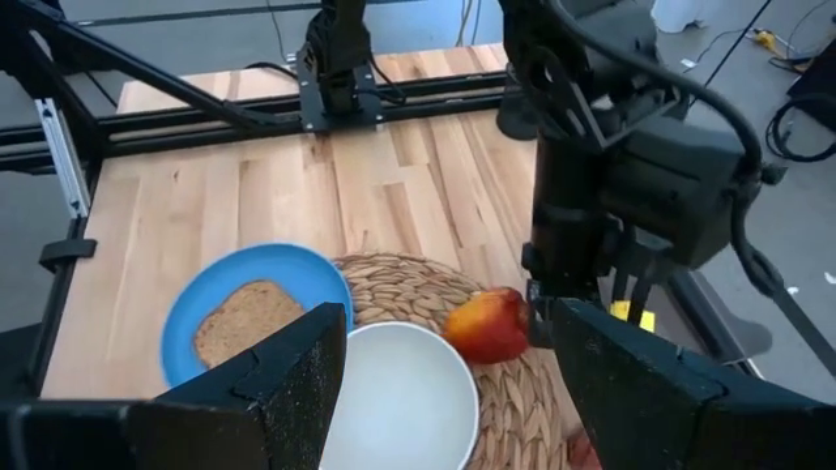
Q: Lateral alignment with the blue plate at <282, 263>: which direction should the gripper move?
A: Left.
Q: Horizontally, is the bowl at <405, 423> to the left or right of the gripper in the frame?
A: Left.
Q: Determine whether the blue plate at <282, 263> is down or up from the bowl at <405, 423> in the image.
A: Up.
